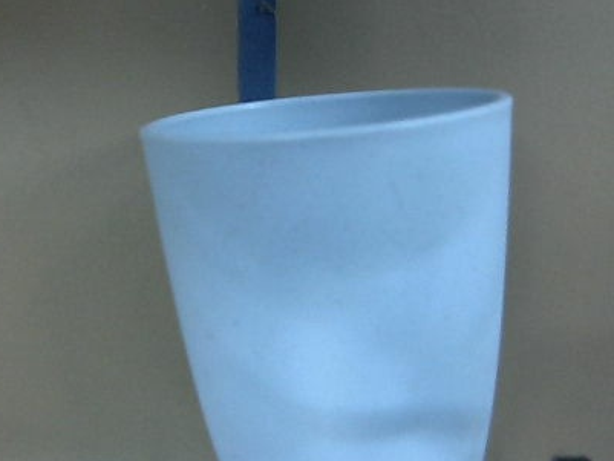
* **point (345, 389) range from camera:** 162 millimeters
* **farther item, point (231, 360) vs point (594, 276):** point (594, 276)
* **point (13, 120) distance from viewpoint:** 192 millimeters
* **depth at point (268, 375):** 163 millimeters
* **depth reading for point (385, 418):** 167 millimeters
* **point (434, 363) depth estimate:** 168 millimeters
